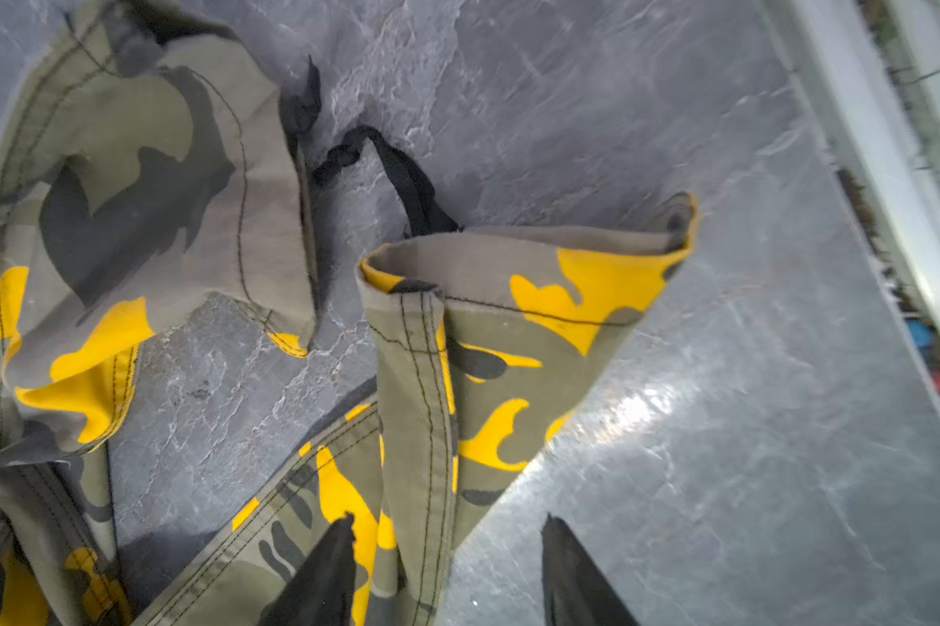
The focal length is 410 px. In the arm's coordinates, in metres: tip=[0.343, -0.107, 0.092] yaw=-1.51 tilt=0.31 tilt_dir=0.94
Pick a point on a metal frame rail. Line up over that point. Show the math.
Metal frame rail: at (896, 212)
Going straight down, the gripper lands at: (476, 417)
Gap right in the image ≈ 0.137 m
Gap up in the image ≈ 0.067 m
Image right, in the arm's axes = (cos(yaw), sin(yaw)) = (cos(-1.51), sin(-1.51)) = (0.061, -0.998)
Image up, in the arm's axes = (-sin(yaw), cos(yaw)) = (0.998, 0.061)
Move = gap right × image right + gap up × image up = 0.137 × (0.061, -0.998) + 0.067 × (0.998, 0.061) = (0.075, -0.133) m
Target = tip + move = (0.343, -0.107) + (0.075, -0.133) = (0.418, -0.240) m
Distance to move = √(0.075² + (-0.133)²) = 0.153 m
Lined up before the move (within 0.02 m)? 0.153 ≥ 0.02, so no
